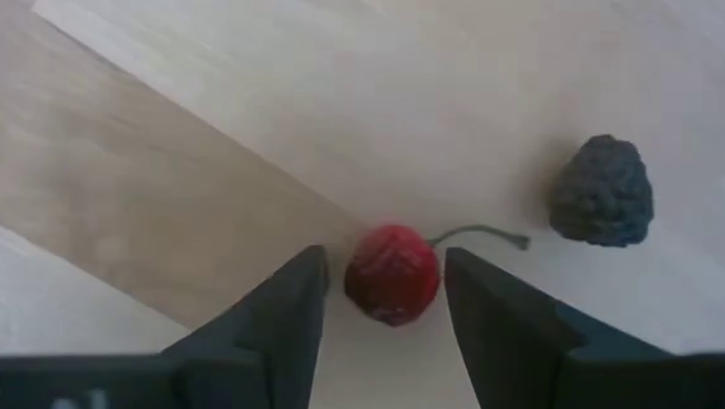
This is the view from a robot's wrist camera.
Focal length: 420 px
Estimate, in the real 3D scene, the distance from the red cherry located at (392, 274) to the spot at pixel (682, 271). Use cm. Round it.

8

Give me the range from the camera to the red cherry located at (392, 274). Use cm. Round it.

10

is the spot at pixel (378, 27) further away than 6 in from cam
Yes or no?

no

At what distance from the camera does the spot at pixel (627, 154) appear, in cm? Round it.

10

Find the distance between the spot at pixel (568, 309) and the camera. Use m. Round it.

0.07

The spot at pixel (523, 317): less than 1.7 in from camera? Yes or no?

no

